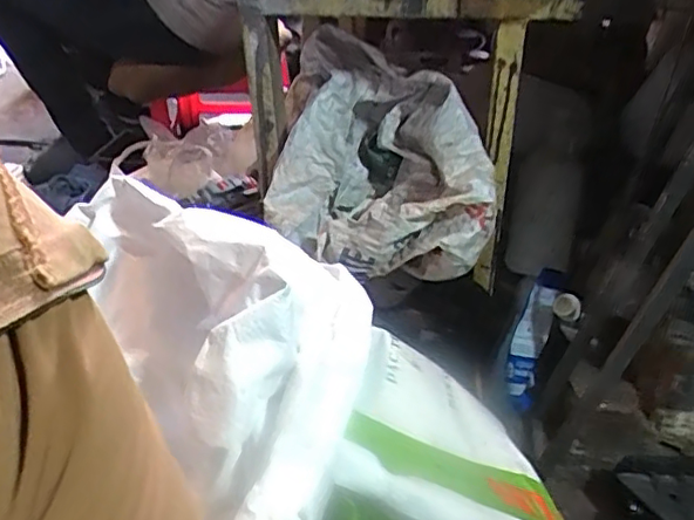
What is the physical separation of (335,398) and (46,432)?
28.1cm

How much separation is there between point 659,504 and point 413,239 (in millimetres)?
433

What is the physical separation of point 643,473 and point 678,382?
123 millimetres

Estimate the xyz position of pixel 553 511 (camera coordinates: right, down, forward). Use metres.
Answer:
(0.201, 0.245, 0.655)

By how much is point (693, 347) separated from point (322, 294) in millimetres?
516

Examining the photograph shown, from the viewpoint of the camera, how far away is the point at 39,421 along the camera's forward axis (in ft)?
0.528

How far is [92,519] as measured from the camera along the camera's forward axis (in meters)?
0.181

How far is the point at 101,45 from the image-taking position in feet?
3.936

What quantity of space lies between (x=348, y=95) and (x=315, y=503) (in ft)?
1.696

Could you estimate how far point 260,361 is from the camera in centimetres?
41.0

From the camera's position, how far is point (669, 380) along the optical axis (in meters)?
0.814

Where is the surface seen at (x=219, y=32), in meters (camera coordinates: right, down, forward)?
(-0.207, -0.371, 1.095)

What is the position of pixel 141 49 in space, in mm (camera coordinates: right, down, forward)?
(-362, -370, 1184)

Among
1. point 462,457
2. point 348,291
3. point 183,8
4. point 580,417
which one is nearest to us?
point 348,291

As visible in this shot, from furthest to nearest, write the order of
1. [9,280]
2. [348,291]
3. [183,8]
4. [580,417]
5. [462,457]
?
1. [183,8]
2. [580,417]
3. [462,457]
4. [348,291]
5. [9,280]

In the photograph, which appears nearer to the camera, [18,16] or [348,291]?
[348,291]

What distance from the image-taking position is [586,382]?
847mm

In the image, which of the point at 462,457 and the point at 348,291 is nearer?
the point at 348,291

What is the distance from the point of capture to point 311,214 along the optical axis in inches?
32.30

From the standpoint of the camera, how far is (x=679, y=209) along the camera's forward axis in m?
0.669

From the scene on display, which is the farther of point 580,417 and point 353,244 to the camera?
point 580,417

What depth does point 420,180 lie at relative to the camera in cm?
83.7

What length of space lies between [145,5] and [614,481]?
3.380 ft
